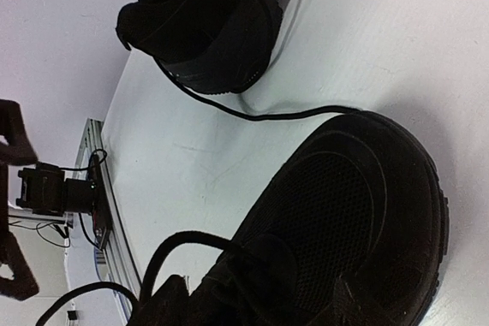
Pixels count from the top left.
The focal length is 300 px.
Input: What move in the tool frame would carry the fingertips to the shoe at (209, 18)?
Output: 3.9 cm to the left / 7.6 cm up / 15.7 cm forward.
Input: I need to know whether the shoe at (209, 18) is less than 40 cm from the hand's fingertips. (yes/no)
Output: Yes.
